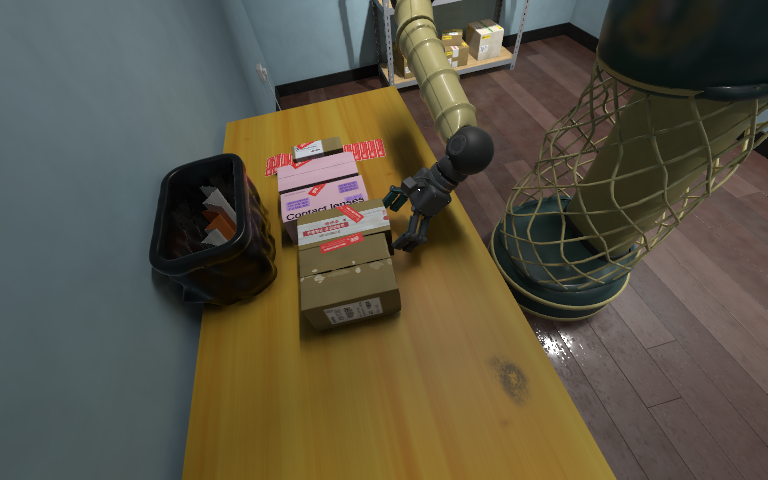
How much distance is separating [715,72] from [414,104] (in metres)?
2.05

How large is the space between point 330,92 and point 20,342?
274.0 cm

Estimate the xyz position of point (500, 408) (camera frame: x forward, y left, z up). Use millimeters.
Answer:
(501, -193, -279)

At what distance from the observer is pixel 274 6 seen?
7.310ft

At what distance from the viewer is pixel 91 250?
1.525 feet

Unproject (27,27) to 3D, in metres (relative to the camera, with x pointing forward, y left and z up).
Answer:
(0.454, 0.535, 0.319)

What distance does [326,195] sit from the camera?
71.4 cm

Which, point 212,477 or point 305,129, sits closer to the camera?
point 212,477

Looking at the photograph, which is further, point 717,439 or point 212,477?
point 717,439

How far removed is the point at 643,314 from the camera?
1.30 metres

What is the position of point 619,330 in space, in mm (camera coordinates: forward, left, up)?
(1267, -986, -379)

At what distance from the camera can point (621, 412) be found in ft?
3.61

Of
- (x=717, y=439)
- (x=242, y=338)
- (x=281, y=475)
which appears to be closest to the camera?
(x=281, y=475)

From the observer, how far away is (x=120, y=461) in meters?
0.42

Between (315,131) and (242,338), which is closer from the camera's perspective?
(242,338)

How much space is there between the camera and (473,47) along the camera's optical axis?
2.56 meters

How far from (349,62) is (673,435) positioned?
3036mm

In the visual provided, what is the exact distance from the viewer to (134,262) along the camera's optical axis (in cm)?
54.4

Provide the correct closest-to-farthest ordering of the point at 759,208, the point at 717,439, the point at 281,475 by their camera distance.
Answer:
the point at 281,475, the point at 717,439, the point at 759,208

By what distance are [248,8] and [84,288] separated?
8.356 feet

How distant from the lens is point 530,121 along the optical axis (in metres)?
2.16

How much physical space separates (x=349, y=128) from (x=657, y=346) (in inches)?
57.90

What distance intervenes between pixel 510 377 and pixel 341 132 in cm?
85.0
